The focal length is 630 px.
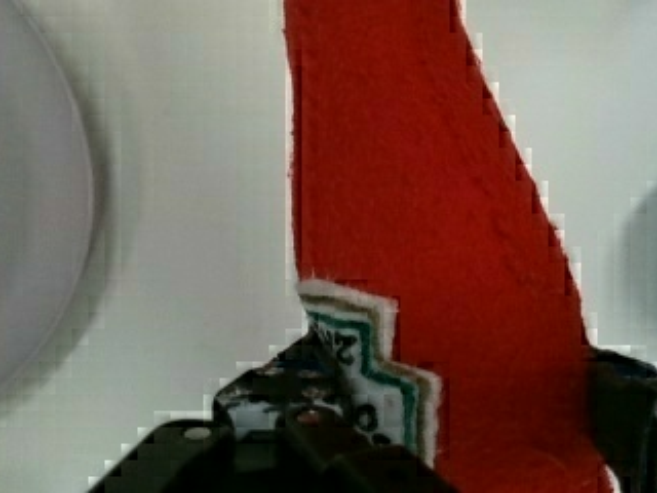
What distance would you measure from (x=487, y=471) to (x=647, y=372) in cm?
4.0

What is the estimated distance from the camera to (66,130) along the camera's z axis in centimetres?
26.7

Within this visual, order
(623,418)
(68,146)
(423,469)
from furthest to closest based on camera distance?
(68,146), (623,418), (423,469)

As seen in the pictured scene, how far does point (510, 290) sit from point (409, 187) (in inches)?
1.28

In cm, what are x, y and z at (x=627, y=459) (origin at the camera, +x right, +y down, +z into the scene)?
(6.1, 4.4, 13.2)

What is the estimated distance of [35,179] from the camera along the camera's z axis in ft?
0.876

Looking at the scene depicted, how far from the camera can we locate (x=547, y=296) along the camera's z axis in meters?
0.145

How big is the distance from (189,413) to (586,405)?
0.604 ft

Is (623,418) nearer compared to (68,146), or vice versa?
(623,418)

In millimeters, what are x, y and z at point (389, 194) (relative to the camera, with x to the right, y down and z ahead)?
(14, -12, 143)

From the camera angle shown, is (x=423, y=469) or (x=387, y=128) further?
(x=387, y=128)

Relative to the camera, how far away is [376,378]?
0.139 meters

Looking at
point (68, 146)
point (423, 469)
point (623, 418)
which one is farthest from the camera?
point (68, 146)

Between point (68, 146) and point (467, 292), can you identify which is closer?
point (467, 292)

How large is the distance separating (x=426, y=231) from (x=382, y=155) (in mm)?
20

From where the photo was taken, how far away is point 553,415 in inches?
5.70

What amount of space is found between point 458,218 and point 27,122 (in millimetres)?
204

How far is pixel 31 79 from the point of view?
26.6 centimetres

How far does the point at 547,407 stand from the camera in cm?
14.5

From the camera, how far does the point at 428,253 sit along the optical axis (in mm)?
143

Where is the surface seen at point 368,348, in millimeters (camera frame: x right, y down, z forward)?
(9, 22, 140)

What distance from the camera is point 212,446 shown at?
0.324ft
